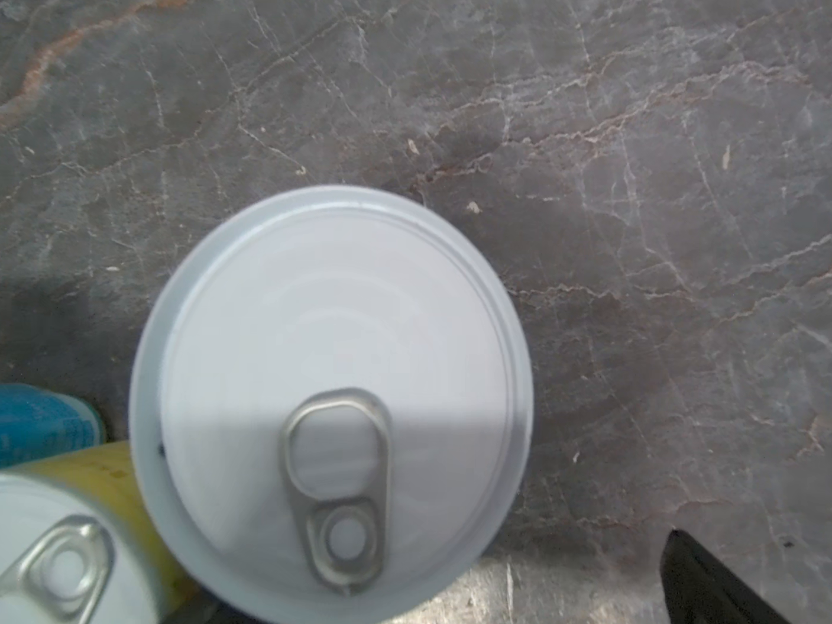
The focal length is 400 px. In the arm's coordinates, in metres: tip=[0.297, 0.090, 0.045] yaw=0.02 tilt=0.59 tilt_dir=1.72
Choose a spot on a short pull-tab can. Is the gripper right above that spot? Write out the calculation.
Short pull-tab can: at (349, 572)
Where the gripper would land: (480, 512)
Gap right in the picture ≈ -0.020 m
Gap up in the picture ≈ 0.006 m (measured parallel to the ground, though from here the point appears below the landing spot)
Picture right, in the arm's axes = (cos(yaw), sin(yaw)) = (cos(0.02), sin(0.02)) = (1.000, 0.020)
Picture up, in the arm's axes = (-sin(yaw), cos(yaw)) = (-0.020, 1.000)
Move = gap right · picture right + gap up · picture up = -0.020 · (1.000, 0.020) + 0.006 · (-0.020, 1.000) = (-0.020, 0.006) m
Goal = tip + move = (0.297, 0.090) + (-0.020, 0.006) = (0.277, 0.096) m
Length of the move = √((-0.020)² + 0.006²) = 0.021 m
Lined up (within 0.02 m)? 0.021 ≥ 0.02, so no
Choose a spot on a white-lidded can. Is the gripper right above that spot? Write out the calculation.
White-lidded can: at (333, 377)
Where the gripper would land: (480, 512)
Gap right in the picture ≈ -0.024 m
Gap up in the picture ≈ 0.039 m
Picture right, in the arm's axes = (cos(yaw), sin(yaw)) = (cos(0.02), sin(0.02)) = (1.000, 0.020)
Picture up, in the arm's axes = (-sin(yaw), cos(yaw)) = (-0.020, 1.000)
Move = gap right · picture right + gap up · picture up = -0.024 · (1.000, 0.020) + 0.039 · (-0.020, 1.000) = (-0.025, 0.039) m
Goal = tip + move = (0.297, 0.090) + (-0.025, 0.039) = (0.272, 0.129) m
Length of the move = √((-0.025)² + 0.039²) = 0.046 m
Lined up (within 0.02 m)? 0.046 ≥ 0.02, so no
